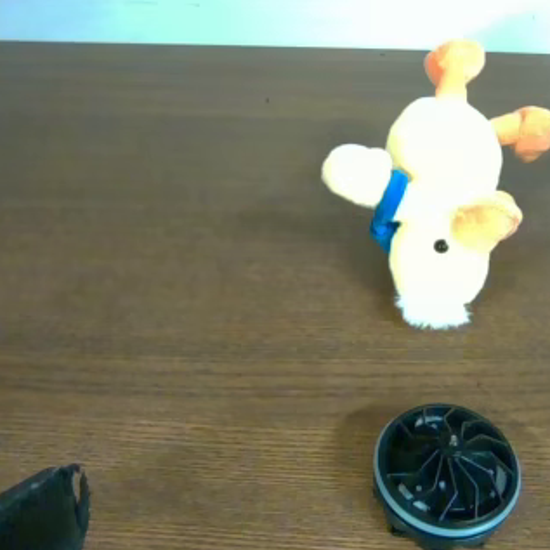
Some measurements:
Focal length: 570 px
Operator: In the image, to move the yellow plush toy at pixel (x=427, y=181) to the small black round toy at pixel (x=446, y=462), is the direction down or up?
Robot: down
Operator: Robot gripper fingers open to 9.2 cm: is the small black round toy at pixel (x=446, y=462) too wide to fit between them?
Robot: No
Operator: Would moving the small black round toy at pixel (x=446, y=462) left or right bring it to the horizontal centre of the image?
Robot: left
